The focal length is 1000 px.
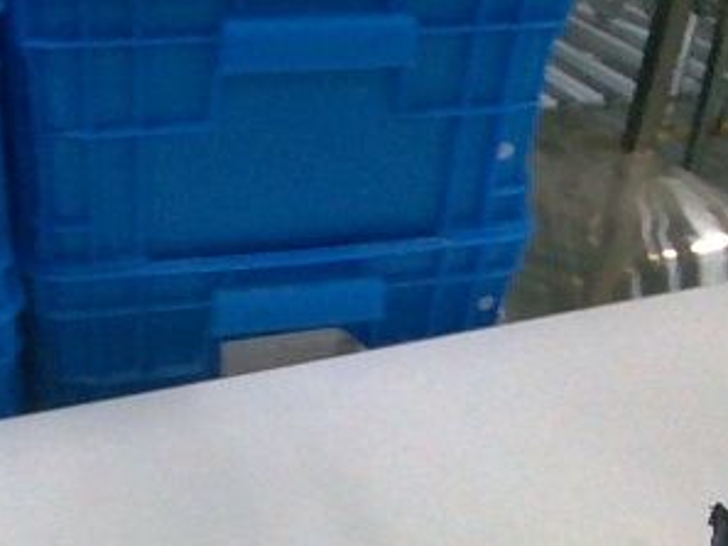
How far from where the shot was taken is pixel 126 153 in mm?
519

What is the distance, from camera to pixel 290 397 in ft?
1.776

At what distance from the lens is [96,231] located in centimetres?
53.2

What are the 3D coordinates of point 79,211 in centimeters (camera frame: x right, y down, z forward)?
(-15.5, -3.4, 52.5)

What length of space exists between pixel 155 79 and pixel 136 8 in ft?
0.127

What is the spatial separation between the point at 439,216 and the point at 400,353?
0.090 metres

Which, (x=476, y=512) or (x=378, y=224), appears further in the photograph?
(x=378, y=224)

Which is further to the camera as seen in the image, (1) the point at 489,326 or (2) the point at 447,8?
(1) the point at 489,326

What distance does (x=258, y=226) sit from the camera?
1.880 feet

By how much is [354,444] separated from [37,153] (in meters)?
0.225

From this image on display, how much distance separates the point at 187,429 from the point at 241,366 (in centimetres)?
10.8

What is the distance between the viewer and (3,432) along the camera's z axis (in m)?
0.491

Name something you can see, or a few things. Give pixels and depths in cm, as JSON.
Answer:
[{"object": "table", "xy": [285, 520], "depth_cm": 46.1}]

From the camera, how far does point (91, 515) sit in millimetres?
447

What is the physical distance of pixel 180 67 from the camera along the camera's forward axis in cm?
50.6

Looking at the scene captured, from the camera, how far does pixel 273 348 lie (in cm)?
61.2

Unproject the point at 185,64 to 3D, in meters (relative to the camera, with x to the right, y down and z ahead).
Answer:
(-0.093, -0.108, 0.507)
